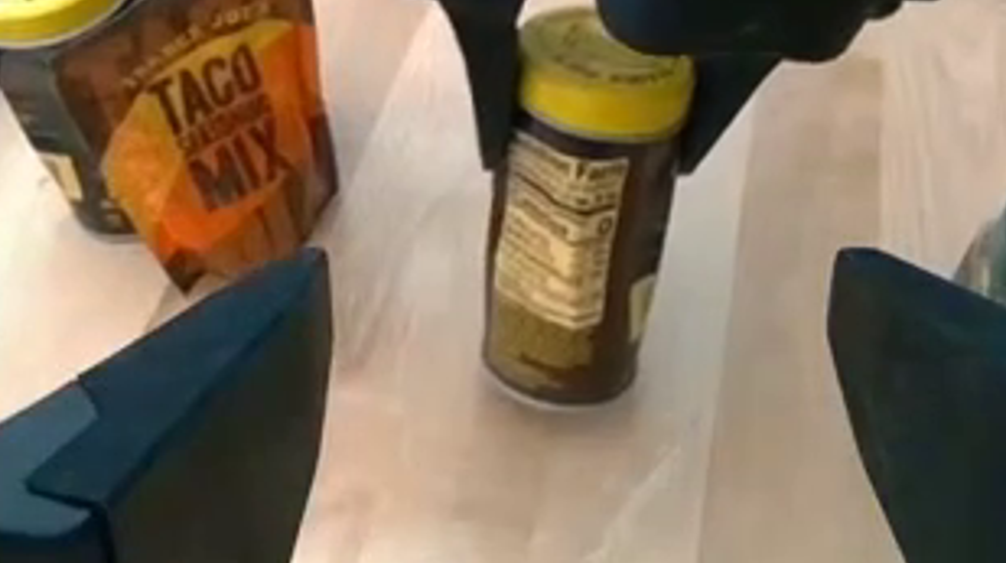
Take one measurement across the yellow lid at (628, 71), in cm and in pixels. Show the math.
True size ≈ 4.2 cm
Endpoints: (522, 71), (691, 71)
Size in the image = 691 - 522 = 169 px
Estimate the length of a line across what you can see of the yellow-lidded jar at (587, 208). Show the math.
True size ≈ 4.6 cm
Endpoints: (496, 192), (666, 223)
Size in the image = sqrt((666 - 496)^2 + (223 - 192)^2) = 173 px
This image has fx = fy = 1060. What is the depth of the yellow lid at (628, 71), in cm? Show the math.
Depth = focal length * true size / size in the image = 1060 * 4.2 / 169 = 26.3 cm
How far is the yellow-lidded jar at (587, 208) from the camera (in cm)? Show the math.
Depth = focal length * true size / size in the image = 1060 * 4.6 / 173 = 28.2 cm
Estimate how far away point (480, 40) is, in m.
0.245
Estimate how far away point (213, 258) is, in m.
0.353
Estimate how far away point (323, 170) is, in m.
0.369
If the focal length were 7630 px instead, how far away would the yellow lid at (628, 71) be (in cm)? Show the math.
Depth = focal length * true size / size in the image = 7630 * 4.2 / 169 = 189.6 cm
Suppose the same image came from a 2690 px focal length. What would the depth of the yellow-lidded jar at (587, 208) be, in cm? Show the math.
Depth = focal length * true size / size in the image = 2690 * 4.6 / 173 = 71.5 cm
